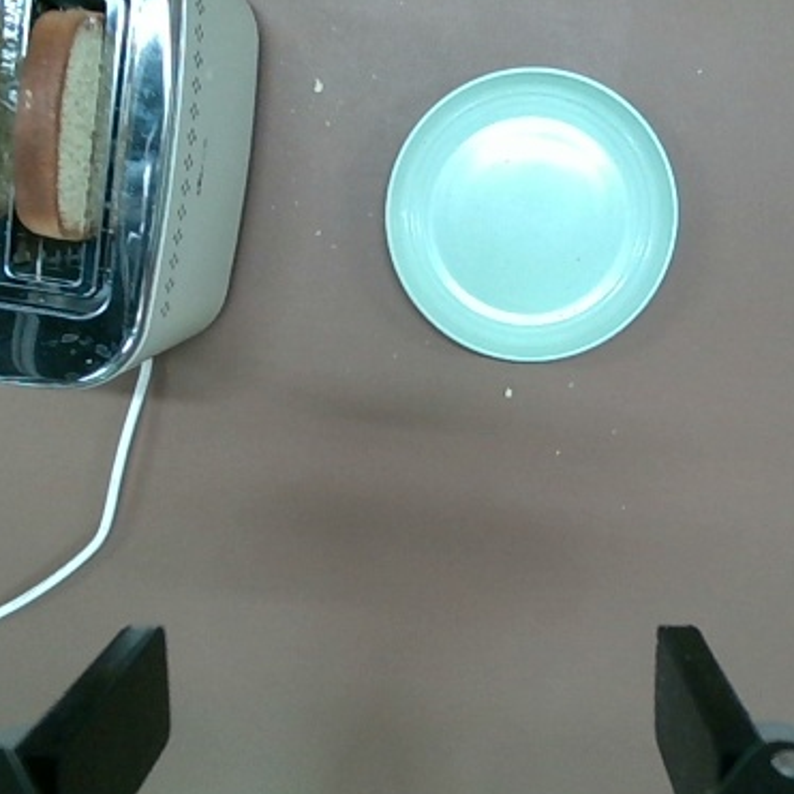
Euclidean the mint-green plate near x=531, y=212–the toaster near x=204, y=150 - 22.8 centimetres.
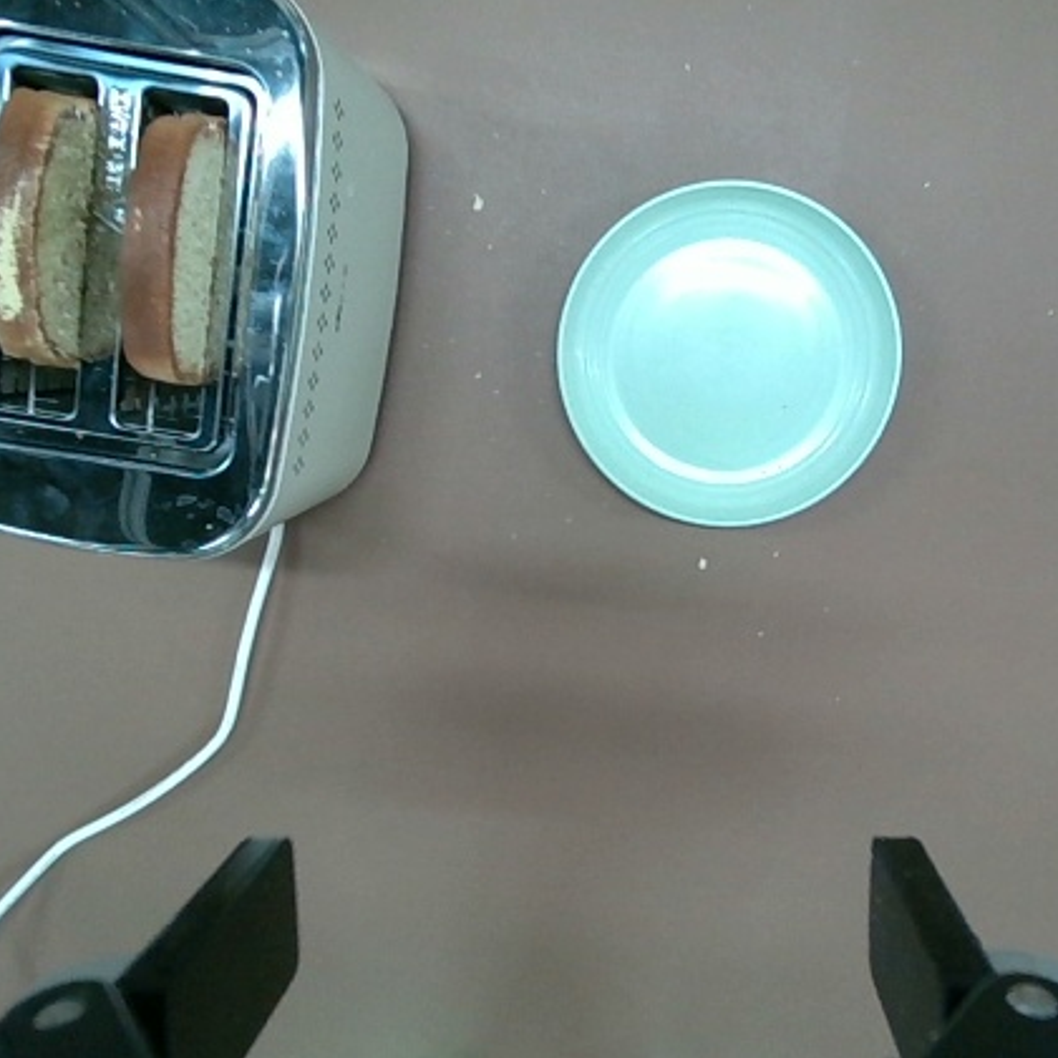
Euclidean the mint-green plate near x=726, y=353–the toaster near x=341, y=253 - 23.2 centimetres.
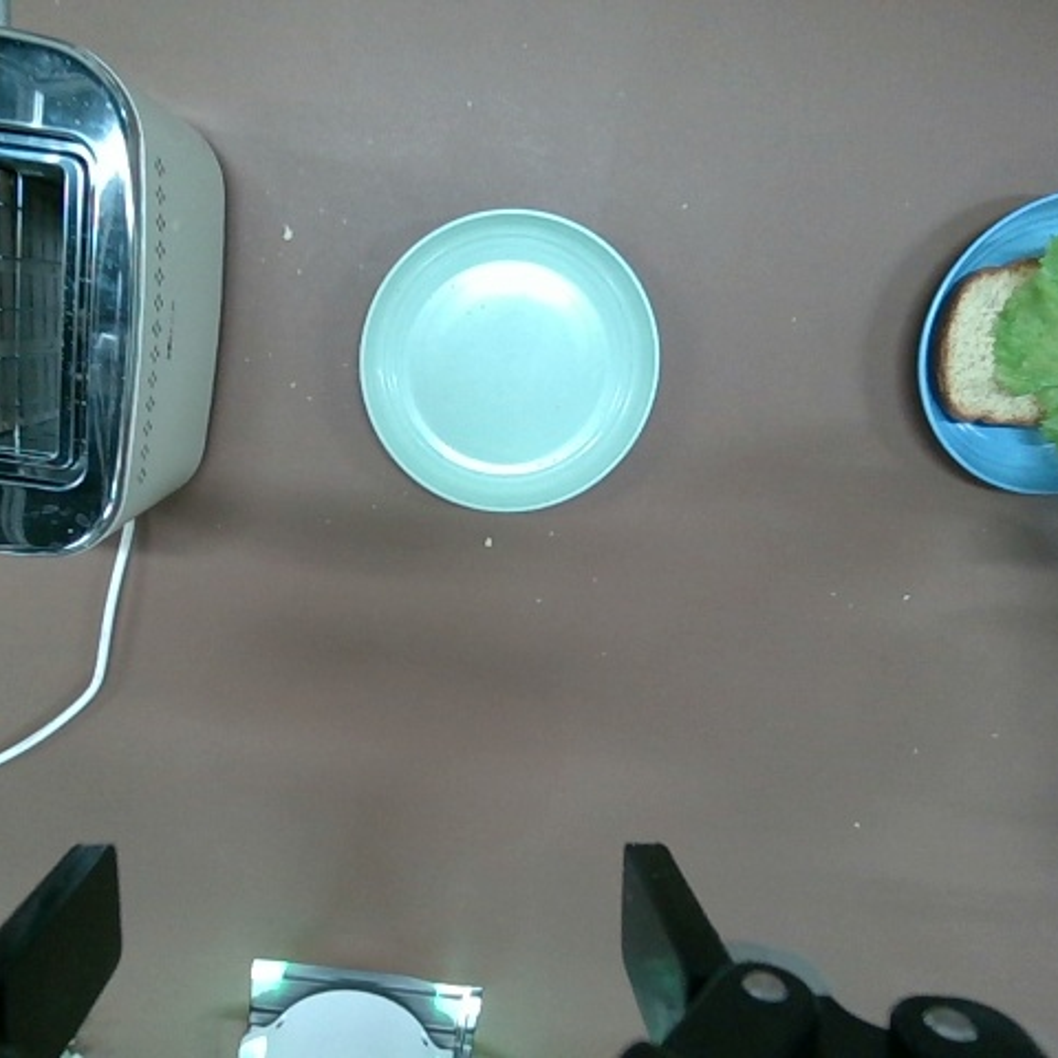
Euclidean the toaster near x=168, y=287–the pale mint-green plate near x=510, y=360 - 23.4 centimetres.
